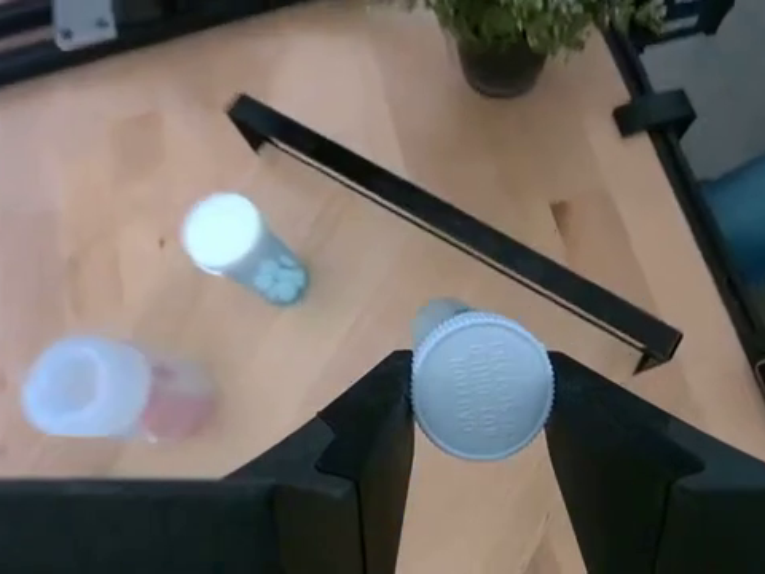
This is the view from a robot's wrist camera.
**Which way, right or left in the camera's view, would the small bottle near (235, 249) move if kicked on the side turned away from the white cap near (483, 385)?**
right

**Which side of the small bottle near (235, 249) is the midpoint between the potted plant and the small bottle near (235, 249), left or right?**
right

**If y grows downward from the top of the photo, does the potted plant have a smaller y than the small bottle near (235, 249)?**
yes

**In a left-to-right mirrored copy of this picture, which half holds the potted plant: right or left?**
left

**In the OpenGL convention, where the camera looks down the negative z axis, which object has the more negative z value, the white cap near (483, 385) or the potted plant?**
the potted plant

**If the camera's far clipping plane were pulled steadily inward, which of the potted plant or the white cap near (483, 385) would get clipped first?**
the potted plant

